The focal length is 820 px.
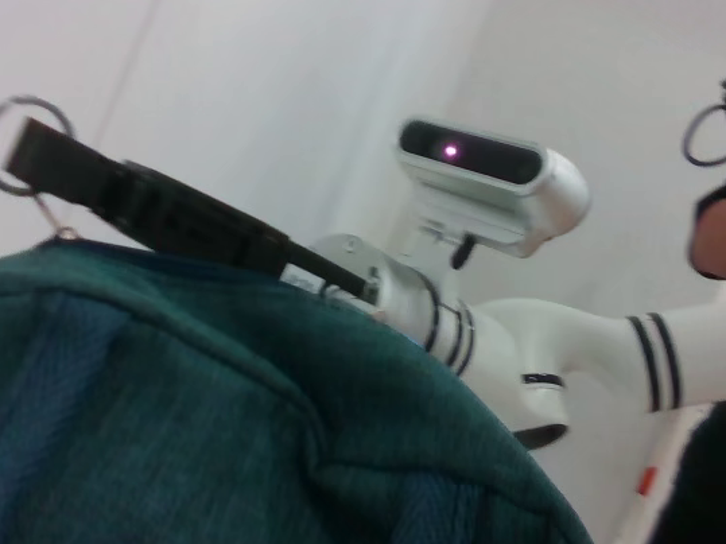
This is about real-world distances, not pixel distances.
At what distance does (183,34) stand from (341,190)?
0.51 meters

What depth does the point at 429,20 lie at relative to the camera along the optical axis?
1.23m

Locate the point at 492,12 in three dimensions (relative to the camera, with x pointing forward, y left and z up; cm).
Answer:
(148.5, -23.1, 46.3)

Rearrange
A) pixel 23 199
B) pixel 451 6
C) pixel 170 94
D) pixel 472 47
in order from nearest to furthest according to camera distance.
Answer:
pixel 23 199 < pixel 170 94 < pixel 451 6 < pixel 472 47

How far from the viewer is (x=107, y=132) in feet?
2.18

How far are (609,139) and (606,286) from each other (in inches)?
10.09

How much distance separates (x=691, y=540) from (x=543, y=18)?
90.6cm

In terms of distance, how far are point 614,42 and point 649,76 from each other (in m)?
0.09

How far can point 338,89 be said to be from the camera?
3.375ft

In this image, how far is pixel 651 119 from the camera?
4.631 ft

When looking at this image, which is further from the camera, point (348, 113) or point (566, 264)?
point (566, 264)

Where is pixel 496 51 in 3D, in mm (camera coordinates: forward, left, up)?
(1487, -239, 395)

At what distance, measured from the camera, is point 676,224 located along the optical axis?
139.9 centimetres

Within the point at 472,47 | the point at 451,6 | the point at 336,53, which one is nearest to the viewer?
the point at 336,53

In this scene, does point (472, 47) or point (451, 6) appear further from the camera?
point (472, 47)

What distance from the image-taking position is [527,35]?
4.857 ft

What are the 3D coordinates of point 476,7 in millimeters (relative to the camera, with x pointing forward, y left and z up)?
(1402, -191, 446)

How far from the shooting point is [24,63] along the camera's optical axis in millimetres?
557

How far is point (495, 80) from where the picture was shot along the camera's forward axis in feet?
4.87

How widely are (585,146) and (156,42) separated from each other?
0.96 m

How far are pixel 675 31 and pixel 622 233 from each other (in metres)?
0.35

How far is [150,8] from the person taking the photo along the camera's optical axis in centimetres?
64.8

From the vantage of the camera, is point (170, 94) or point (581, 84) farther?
point (581, 84)
